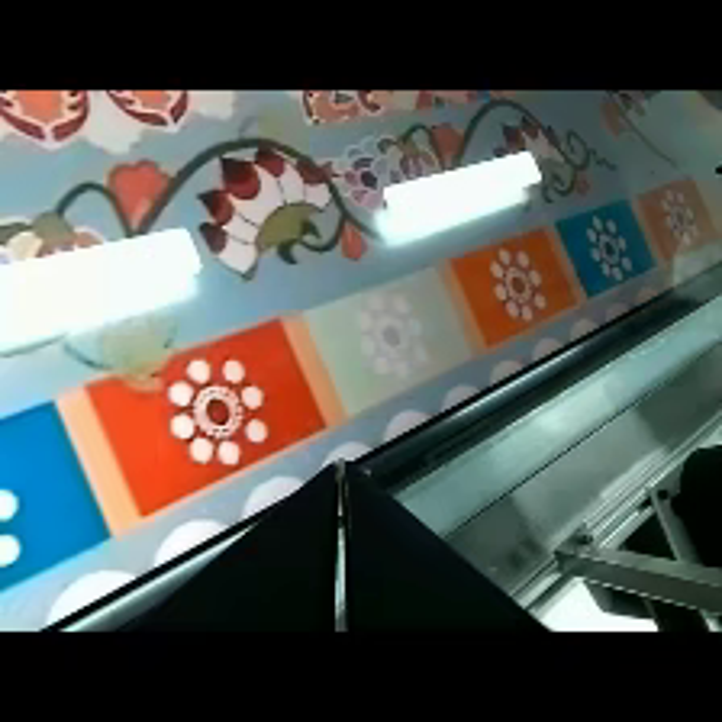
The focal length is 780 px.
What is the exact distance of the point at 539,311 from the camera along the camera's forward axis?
628mm

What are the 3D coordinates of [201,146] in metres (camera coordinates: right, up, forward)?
(-0.083, 0.140, 0.477)

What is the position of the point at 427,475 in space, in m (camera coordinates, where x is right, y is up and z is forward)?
(0.057, -0.065, 0.489)

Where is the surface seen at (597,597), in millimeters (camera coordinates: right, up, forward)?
(180, -155, 533)

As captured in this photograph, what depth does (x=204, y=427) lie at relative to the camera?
429 mm

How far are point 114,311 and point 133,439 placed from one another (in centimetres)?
7.1

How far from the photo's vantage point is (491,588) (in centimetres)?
11.1

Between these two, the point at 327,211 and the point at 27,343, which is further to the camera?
the point at 327,211

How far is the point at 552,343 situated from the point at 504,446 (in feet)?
0.433

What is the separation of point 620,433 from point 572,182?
0.235 meters

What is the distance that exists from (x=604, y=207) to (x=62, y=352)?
1.726ft

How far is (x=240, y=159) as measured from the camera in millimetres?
491

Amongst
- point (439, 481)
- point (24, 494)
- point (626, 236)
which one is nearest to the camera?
point (24, 494)

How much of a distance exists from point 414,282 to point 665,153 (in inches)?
16.56

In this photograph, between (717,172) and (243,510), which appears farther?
(717,172)

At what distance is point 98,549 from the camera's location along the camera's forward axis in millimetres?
124

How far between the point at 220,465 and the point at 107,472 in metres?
0.063

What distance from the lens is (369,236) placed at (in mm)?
536

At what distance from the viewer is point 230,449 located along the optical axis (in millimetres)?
435

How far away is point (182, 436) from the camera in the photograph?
420 mm

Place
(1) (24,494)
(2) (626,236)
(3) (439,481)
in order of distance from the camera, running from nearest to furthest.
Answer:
(1) (24,494) → (3) (439,481) → (2) (626,236)

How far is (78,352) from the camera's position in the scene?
39.8cm

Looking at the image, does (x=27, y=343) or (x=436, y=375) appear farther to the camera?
(x=436, y=375)
